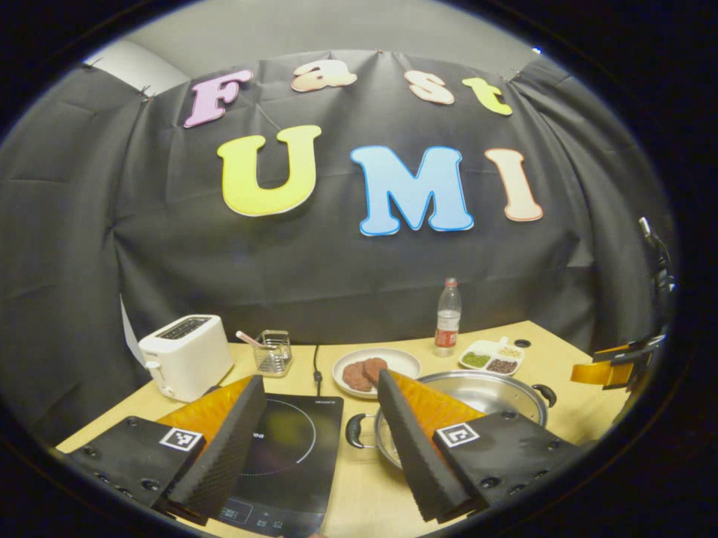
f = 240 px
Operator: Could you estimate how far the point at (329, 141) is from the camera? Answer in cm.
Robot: I'd estimate 66.0 centimetres.
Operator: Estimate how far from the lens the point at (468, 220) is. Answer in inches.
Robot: The depth is 28.5 inches.
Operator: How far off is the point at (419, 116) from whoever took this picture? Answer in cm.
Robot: That's 66.4 centimetres.
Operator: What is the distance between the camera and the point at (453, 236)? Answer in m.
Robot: I'd say 0.722 metres.
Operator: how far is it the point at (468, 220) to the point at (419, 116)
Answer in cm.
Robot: Roughly 44.6 centimetres.
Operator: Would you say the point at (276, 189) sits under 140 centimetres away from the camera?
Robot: Yes.
